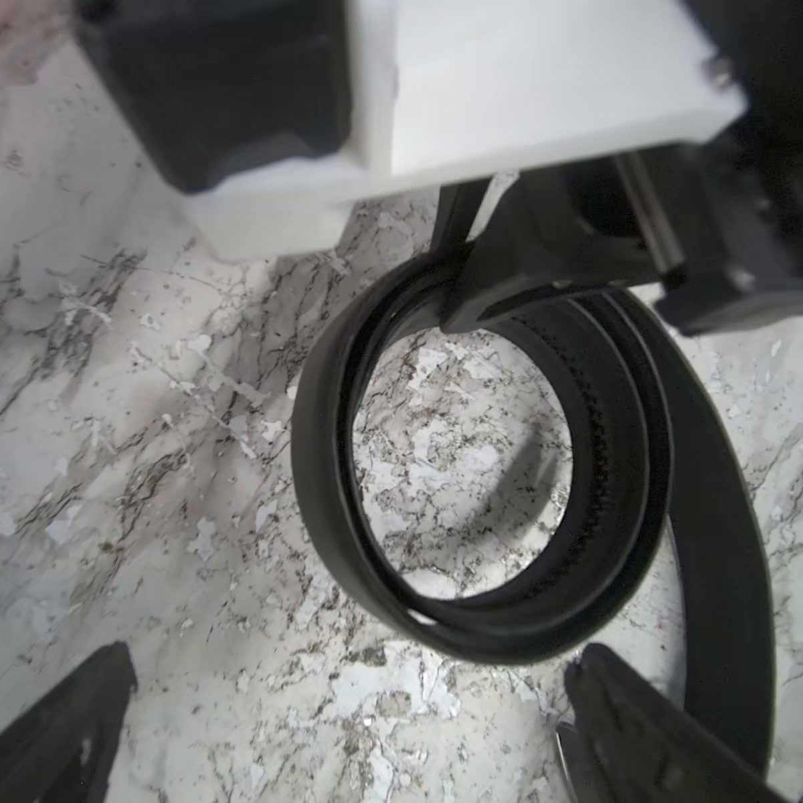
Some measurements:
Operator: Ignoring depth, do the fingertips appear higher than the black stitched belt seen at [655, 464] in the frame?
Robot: No.
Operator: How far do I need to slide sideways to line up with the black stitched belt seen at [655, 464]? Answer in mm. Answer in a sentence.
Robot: The sideways correction needed to align the end effector with the black stitched belt seen at [655, 464] is 110 millimetres right.
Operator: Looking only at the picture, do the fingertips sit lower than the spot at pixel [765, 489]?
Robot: Yes.
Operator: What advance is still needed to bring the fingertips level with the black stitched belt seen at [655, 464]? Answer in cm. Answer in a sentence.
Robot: In the gripper's forward direction, the gap from the tips to the black stitched belt seen at [655, 464] measures 7.1 centimetres.
